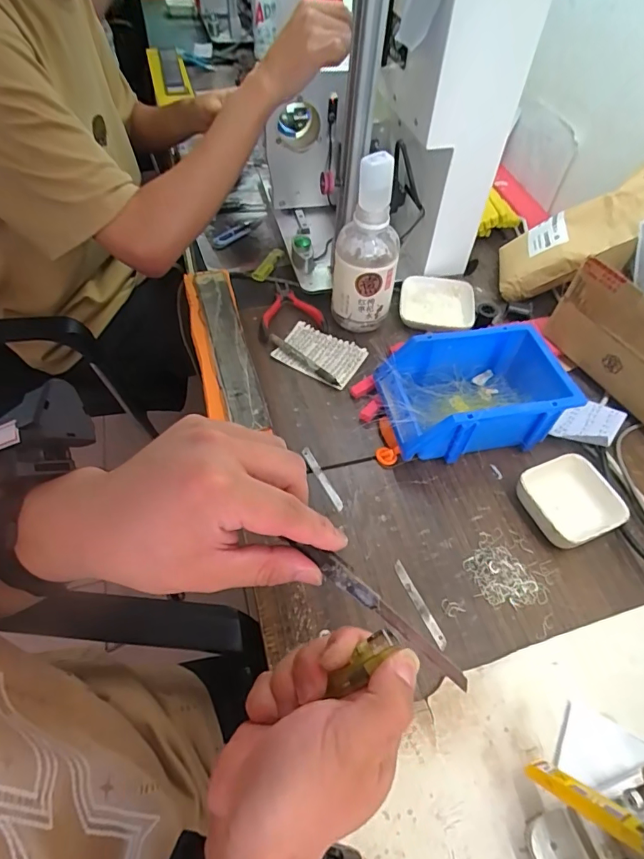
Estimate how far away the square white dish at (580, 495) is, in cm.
46.4
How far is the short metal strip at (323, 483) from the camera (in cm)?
49.1
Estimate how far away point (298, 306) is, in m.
0.638
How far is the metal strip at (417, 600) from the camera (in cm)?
41.8
